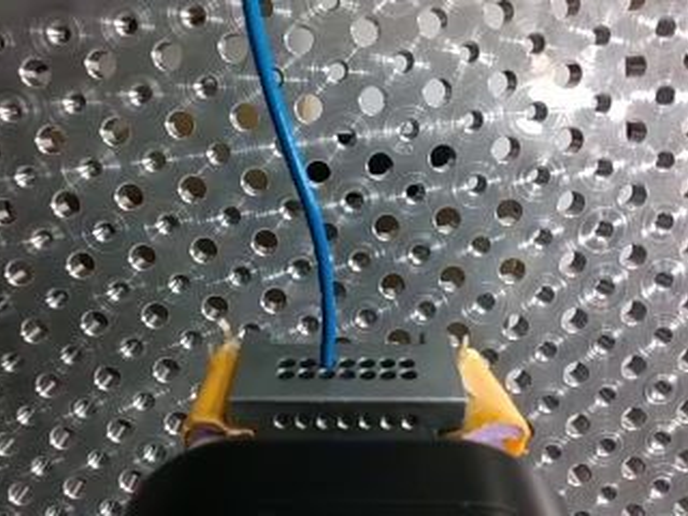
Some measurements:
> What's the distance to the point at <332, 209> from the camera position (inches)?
~8.2 in
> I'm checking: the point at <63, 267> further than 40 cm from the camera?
No
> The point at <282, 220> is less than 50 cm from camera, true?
Yes
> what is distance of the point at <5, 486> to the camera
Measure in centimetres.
~22.9 cm
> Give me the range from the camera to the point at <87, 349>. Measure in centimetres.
~21.7 cm
